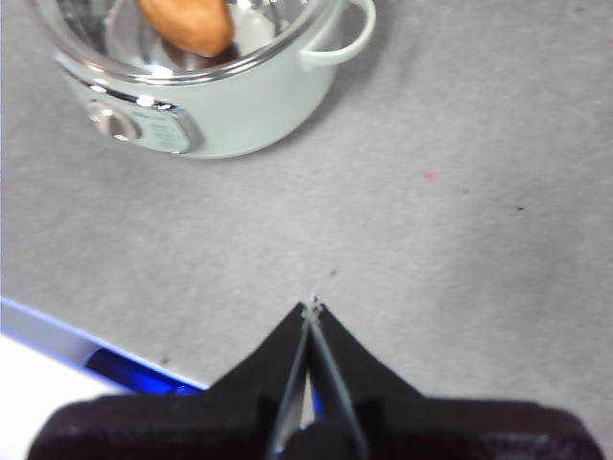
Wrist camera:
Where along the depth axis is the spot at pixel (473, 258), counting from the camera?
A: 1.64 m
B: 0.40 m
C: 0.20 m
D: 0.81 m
B
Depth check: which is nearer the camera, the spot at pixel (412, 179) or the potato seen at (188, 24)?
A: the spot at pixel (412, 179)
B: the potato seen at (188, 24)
B
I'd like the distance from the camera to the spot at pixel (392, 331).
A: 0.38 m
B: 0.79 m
A
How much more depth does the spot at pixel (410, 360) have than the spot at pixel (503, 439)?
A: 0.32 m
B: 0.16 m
A
